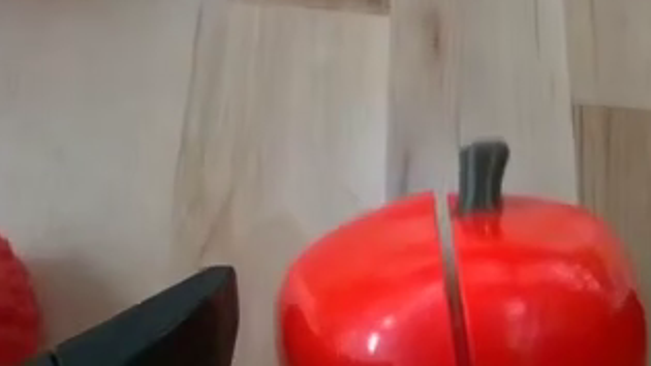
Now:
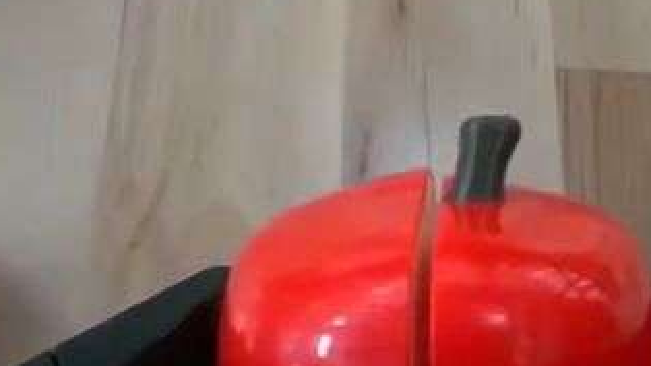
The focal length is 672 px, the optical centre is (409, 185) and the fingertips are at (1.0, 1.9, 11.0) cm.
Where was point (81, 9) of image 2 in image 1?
[157, 42]
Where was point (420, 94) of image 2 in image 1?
[453, 121]
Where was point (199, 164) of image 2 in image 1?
[261, 180]
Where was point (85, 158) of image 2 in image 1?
[162, 173]
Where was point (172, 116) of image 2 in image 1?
[237, 138]
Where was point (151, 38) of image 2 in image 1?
[219, 69]
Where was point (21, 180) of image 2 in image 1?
[108, 191]
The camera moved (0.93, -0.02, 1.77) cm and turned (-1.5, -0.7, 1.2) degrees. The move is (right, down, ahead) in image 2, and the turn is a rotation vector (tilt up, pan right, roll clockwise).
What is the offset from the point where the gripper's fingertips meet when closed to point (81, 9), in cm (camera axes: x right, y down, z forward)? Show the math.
In image 1: (157, 42)
Lens distortion: small
With the camera's turn undone = (157, 42) rotated by (1.5, 0.7, -1.2) degrees = (162, 29)
Shift in x = 162 - 81 = 81 px
Pixels from centre = 162 - 409 = -247 px
Depth = (focal length * move right - pixels from centre * move ahead) / shift = (672 * 0.93 - (-247) * 1.77) / 81 = (624.96 - (-437.19)) / 81 = 1062.15 / 81 = 13.1 cm
Right of the camera = (x - centre x) * depth / focal length = (81 - 409) * 13.1 / 672 = -6.4 cm
Down from the camera = (y - centre y) * depth / focal length = (9 - 185) * 13.1 / 672 = -3.4 cm
Offset = (right, down, depth) - fingertips = (-6.4, -3.4, 13.1) - (1.0, 1.9, 11.0) = (-7.4, -5.3, 2.1) cm
Between the fingers? no
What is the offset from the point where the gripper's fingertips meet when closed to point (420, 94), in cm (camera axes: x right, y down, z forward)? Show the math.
In image 1: (453, 121)
Lens distortion: small
With the camera's turn undone = (453, 121) rotated by (1.5, 0.7, -1.2) degrees = (460, 102)
Shift in x = 460 - 420 = 40 px
Pixels from centre = 460 - 409 = 51 px
Depth = (focal length * move right - pixels from centre * move ahead) / shift = (672 * 0.93 - 51 * 1.77) / 40 = (624.96 - 90.27) / 40 = 534.69 / 40 = 13.4 cm
Right of the camera = (x - centre x) * depth / focal length = (420 - 409) * 13.4 / 672 = 0.2 cm
Down from the camera = (y - centre y) * depth / focal length = (94 - 185) * 13.4 / 672 = -1.8 cm
Offset = (right, down, depth) - fingertips = (0.2, -1.8, 13.4) - (1.0, 1.9, 11.0) = (-0.8, -3.7, 2.4) cm
Between the fingers? no
